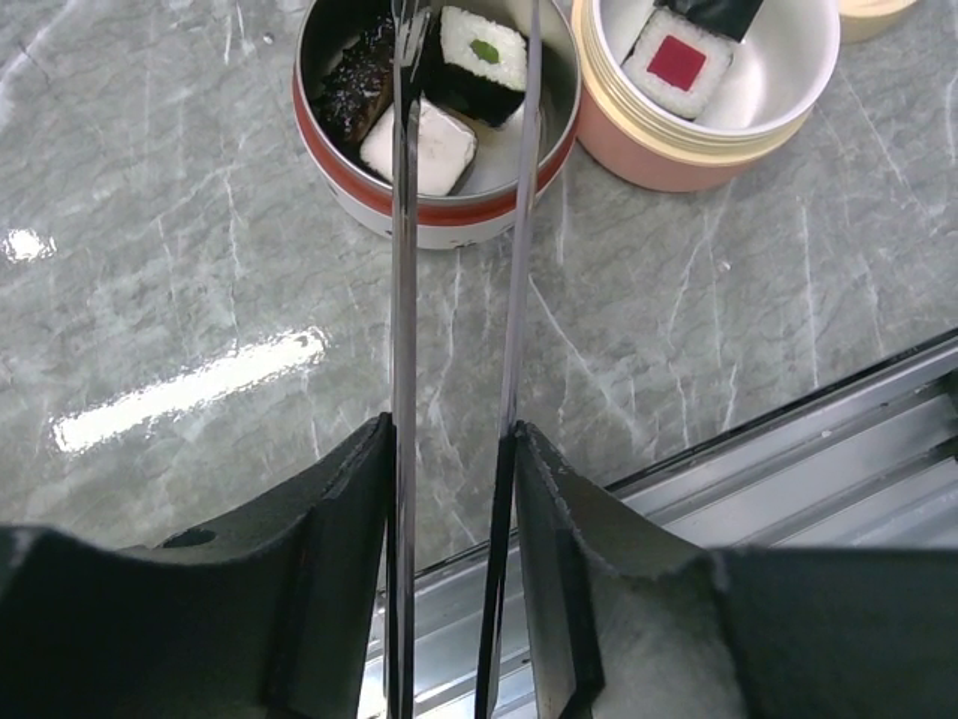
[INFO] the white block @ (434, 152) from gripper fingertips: 14.4 cm.
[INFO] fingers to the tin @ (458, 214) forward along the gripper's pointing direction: 11.2 cm.
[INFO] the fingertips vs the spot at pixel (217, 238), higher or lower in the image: Lower.
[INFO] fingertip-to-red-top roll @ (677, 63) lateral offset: Right 9.1 cm.
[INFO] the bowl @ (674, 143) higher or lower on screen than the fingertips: Higher.
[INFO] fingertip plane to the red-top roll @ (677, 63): 18.3 cm.
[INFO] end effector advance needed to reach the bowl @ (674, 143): 14.5 cm.
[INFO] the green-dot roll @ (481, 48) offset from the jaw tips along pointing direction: 17.2 cm.
